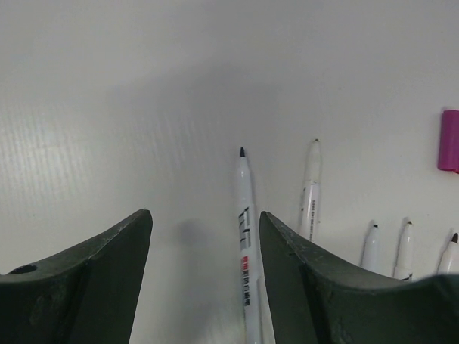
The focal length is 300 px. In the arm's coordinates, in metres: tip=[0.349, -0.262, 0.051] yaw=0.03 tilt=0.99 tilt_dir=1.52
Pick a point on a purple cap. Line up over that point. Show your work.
Purple cap: pixel (448, 162)
Where the gripper would land: (211, 220)
Gap right in the image ≈ 0.158 m
Gap up in the image ≈ 0.038 m
Image right, in the arm's axes = (cos(yaw), sin(yaw)) = (cos(0.03), sin(0.03)) = (1.000, 0.030)
Image up, in the arm's axes = (-sin(yaw), cos(yaw)) = (-0.030, 1.000)
Move = gap right × image right + gap up × image up = 0.158 × (1.000, 0.030) + 0.038 × (-0.030, 1.000) = (0.157, 0.043) m
New position = tip + move = (0.349, -0.262) + (0.157, 0.043) = (0.506, -0.219) m
Length of the move = √(0.157² + 0.043²) = 0.163 m
Lined up to begin with (within 0.02 m)? 0.163 ≥ 0.02, so no
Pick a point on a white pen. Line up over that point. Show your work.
White pen: pixel (248, 221)
Where the gripper would land: (211, 220)
Gap right in the image ≈ 0.023 m
Gap up in the image ≈ -0.001 m
Image right, in the arm's axes = (cos(yaw), sin(yaw)) = (cos(0.03), sin(0.03)) = (1.000, 0.030)
Image up, in the arm's axes = (-sin(yaw), cos(yaw)) = (-0.030, 1.000)
Move = gap right × image right + gap up × image up = 0.023 × (1.000, 0.030) + (-0.001) × (-0.030, 1.000) = (0.023, 0.000) m
New position = tip + move = (0.349, -0.262) + (0.023, 0.000) = (0.372, -0.262) m
Length of the move = √(0.023² + 0.000²) = 0.023 m
Lined up to begin with (within 0.02 m)? 0.023 ≥ 0.02, so no
